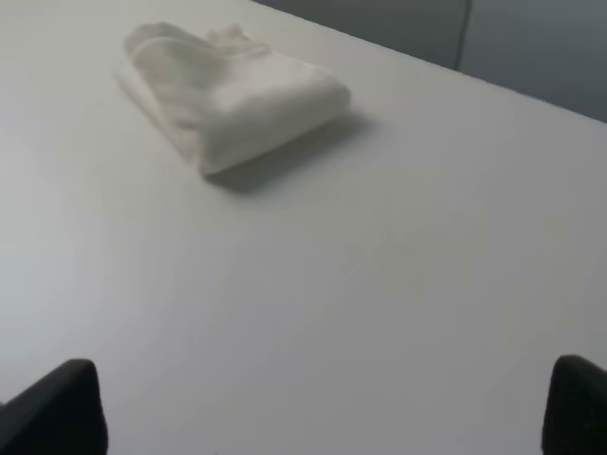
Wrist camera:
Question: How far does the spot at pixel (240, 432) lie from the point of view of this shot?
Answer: 38 cm.

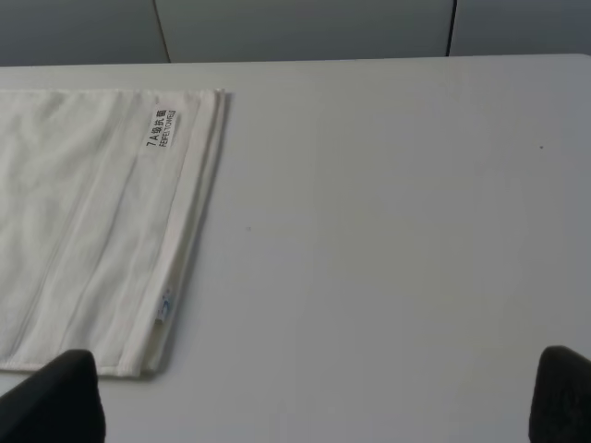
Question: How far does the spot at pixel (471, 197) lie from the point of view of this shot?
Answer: 49 cm.

